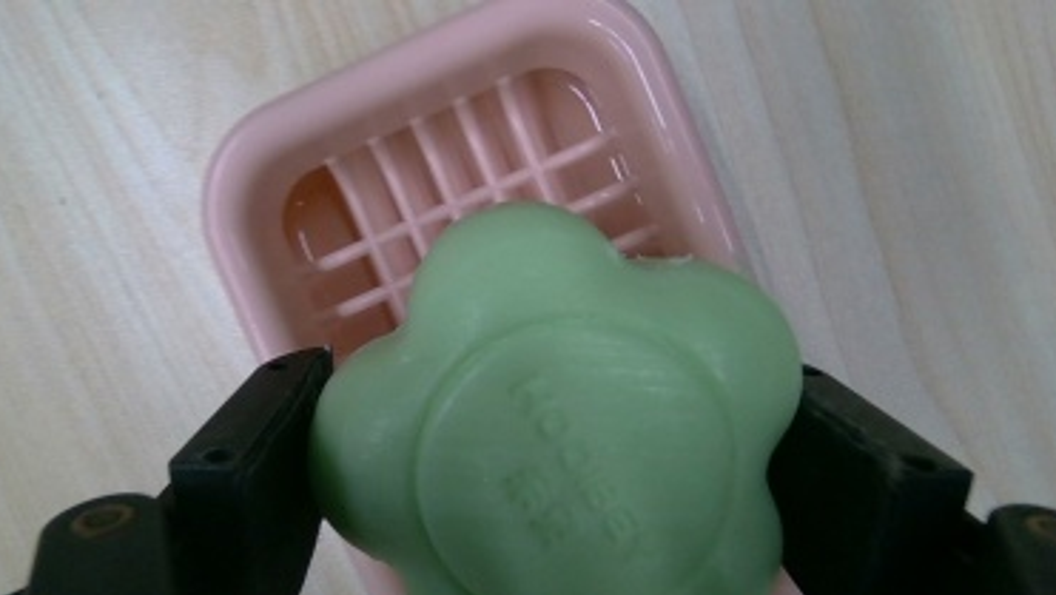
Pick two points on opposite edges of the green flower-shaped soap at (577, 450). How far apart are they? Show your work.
True span: about 5.6 cm
Endpoints: (317, 420), (764, 472)
Apparent span = sqrt((764 - 317)^2 + (472 - 420)^2) = 450 px
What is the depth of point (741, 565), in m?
0.076
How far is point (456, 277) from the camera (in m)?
0.071
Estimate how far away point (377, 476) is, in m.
0.072
